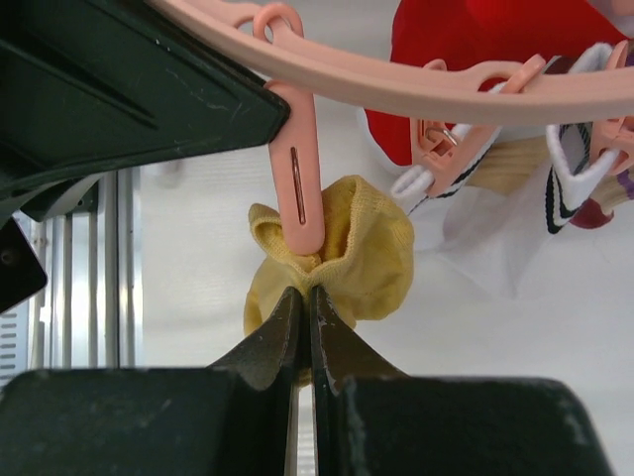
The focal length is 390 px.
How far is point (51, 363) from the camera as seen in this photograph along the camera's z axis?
418 millimetres

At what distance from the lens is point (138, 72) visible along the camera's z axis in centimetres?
10.2

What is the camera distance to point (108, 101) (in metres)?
0.105

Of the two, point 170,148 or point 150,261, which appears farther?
point 150,261

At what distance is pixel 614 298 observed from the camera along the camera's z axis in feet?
1.261

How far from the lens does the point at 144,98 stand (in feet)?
0.343

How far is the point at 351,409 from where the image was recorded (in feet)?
0.105

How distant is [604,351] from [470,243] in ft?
0.552

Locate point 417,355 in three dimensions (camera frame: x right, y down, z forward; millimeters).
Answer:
(102, 115, 391)

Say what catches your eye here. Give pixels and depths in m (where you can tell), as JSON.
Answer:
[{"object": "hanger ring", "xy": [416, 94]}, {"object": "striped sock", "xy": [570, 189]}, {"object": "mustard yellow sock", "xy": [371, 258], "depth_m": 0.142}, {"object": "dangling clip", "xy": [302, 189], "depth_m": 0.121}]

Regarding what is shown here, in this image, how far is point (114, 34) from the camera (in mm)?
98

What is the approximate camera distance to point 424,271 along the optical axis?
40.0 cm

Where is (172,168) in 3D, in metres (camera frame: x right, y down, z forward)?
(-0.162, -0.082, 0.436)

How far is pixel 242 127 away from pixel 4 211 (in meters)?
0.084

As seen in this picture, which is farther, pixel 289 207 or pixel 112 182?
pixel 112 182

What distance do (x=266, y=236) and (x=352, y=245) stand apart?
30mm

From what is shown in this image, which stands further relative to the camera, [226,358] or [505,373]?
[505,373]
